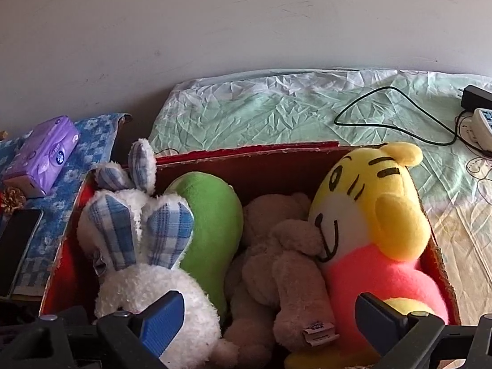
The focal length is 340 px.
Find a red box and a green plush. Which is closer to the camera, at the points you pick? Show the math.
Red box: pixel (442, 277), depth ≈ 20.1 cm
Green plush: pixel (213, 214), depth ≈ 25.8 cm
Compare the depths: 20.1 < 25.8
Closer to the camera: red box
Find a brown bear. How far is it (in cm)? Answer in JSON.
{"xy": [290, 268], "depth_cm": 23.7}
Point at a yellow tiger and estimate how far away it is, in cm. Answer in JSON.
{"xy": [370, 210], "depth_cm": 21.7}
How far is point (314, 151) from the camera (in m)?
0.291
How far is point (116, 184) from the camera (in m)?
0.286
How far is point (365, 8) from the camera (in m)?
0.541
